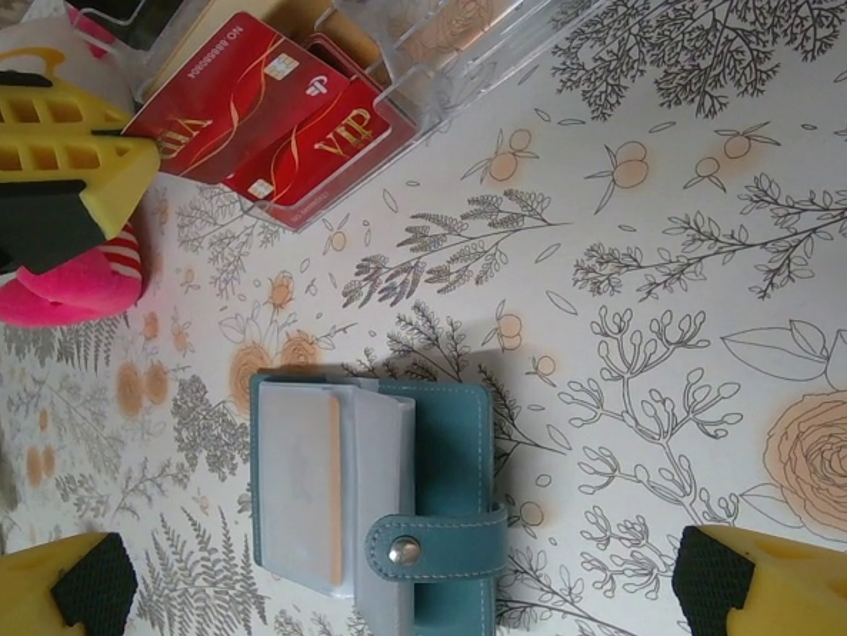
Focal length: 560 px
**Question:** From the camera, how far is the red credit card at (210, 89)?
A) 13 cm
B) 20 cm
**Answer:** B

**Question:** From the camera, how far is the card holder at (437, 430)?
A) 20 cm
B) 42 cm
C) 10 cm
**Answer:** A

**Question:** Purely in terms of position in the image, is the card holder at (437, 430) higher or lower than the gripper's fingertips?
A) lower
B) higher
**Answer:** B

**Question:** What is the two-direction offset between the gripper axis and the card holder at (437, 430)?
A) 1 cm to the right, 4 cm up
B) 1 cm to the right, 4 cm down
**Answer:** B

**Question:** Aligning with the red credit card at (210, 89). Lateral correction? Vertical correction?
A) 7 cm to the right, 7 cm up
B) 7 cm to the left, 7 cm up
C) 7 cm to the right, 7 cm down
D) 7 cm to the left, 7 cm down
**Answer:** B

